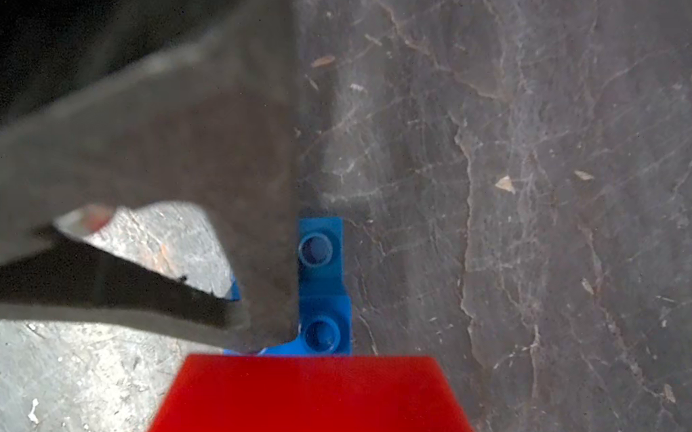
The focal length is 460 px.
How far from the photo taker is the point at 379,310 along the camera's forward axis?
148mm

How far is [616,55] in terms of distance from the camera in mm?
151

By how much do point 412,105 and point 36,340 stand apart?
5.45 inches

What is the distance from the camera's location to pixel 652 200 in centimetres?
15.5

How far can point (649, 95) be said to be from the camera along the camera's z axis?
153 mm

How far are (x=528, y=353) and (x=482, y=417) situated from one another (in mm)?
25

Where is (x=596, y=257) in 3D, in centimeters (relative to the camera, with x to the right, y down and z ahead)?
(7.9, 1.4, 15.4)

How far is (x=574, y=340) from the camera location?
0.509 feet

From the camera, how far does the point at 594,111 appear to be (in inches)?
5.96

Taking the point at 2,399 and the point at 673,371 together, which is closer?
the point at 2,399

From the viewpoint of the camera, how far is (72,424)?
0.139 m

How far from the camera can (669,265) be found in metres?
0.157

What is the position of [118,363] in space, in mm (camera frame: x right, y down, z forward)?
(-76, 45, 139)

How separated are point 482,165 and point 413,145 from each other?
0.073 feet

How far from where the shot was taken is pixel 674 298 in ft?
0.518

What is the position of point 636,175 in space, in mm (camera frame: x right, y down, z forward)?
(89, -10, 154)

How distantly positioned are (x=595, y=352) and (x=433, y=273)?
61mm

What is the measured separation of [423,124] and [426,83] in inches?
0.43
